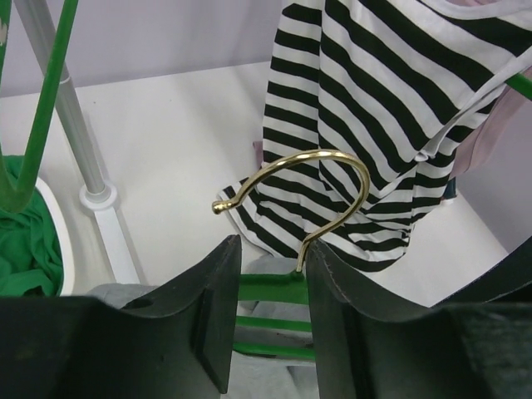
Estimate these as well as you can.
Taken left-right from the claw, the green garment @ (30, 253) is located 312 mm to the left.
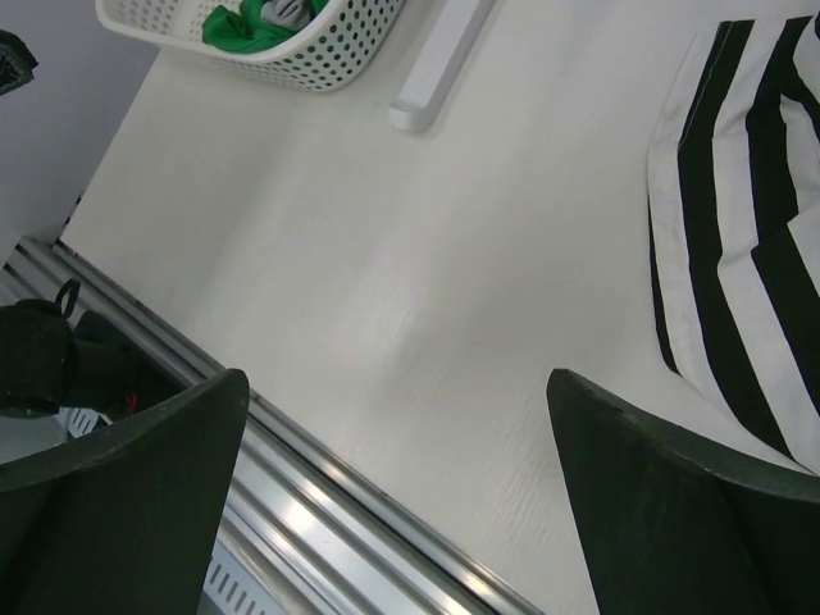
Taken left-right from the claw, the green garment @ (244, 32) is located 133 mm to the left.
